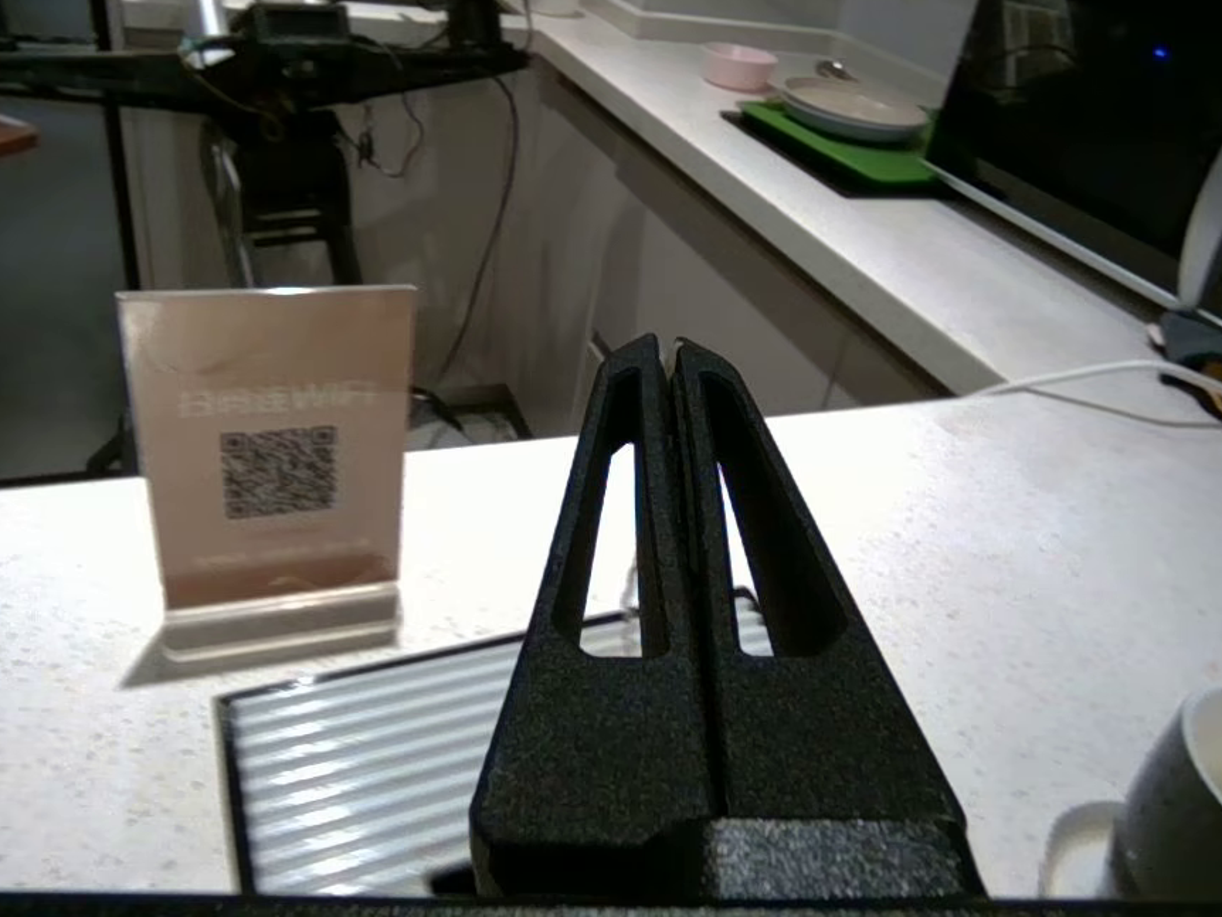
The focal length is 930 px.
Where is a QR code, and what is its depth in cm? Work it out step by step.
Location: (279, 479)
Endpoints: (223, 476), (335, 468)
Span in the image = sqrt((335 - 223)**2 + (476 - 468)**2) = 112 px
Physical span ~ 4.3 cm
Depth = focal length * physical span / span in the image = 930 * 4.3 / 112 = 35.7 cm
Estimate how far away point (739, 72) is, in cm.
136.7
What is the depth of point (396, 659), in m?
0.397
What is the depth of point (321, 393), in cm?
35.9
